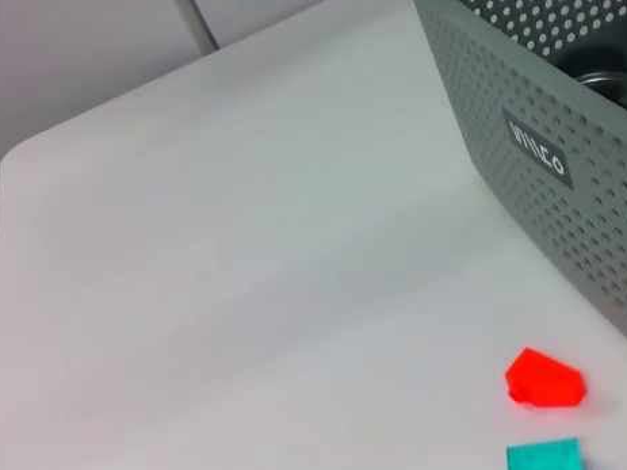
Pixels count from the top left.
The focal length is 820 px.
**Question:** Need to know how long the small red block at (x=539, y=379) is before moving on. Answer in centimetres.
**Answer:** About 3.4cm.

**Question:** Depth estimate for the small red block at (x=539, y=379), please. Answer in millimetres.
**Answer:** About 378mm.

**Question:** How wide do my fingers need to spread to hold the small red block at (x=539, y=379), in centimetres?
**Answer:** It measures about 2.2cm.

